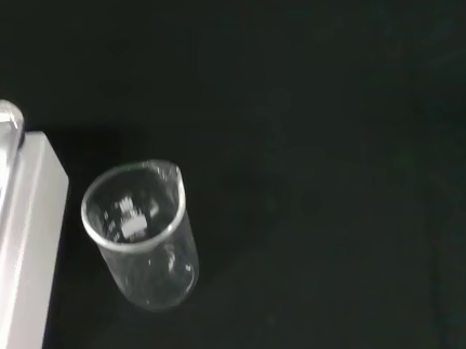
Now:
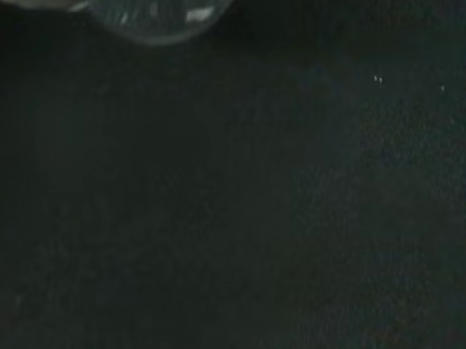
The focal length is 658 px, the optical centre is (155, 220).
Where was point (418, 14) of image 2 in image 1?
[290, 282]
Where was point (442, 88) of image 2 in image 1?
[304, 319]
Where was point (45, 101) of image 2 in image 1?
[110, 348]
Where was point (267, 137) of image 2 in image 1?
out of view
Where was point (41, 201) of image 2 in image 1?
out of view
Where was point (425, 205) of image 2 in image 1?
out of view
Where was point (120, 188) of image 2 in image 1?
out of view
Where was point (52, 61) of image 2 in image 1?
[112, 327]
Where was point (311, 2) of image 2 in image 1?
[236, 282]
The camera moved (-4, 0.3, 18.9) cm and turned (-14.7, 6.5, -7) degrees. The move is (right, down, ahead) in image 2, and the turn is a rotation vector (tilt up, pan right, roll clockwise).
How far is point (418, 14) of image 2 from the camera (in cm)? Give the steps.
Same point in image 1: (290, 282)
Lens distortion: small
With the camera's turn undone = (290, 282) rotated by (14.7, -6.5, 7) degrees = (216, 124)
Parallax in x = 216 − 418 = -202 px
Pixels from centre = 216 − 155 = 61 px
Depth = (focal length × move right − pixels from centre × move ahead) / parallax = (658 × (-4) − 61 × 18.9) / (-202) = (-2632 − 1152.9) / (-202) = -3784.9 / (-202) = 18.7 cm
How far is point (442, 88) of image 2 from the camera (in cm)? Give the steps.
Same point in image 1: (304, 319)
Lens distortion: small
With the camera's turn undone = (304, 319) rotated by (14.7, -6.5, 7) degrees = (224, 162)
Parallax in x = 224 − 442 = -218 px
Pixels from centre = 224 − 155 = 69 px
Depth = (focal length × move right − pixels from centre × move ahead) / parallax = (658 × (-4) − 69 × 18.9) / (-218) = (-2632 − 1304.1) / (-218) = -3936.1 / (-218) = 18.1 cm
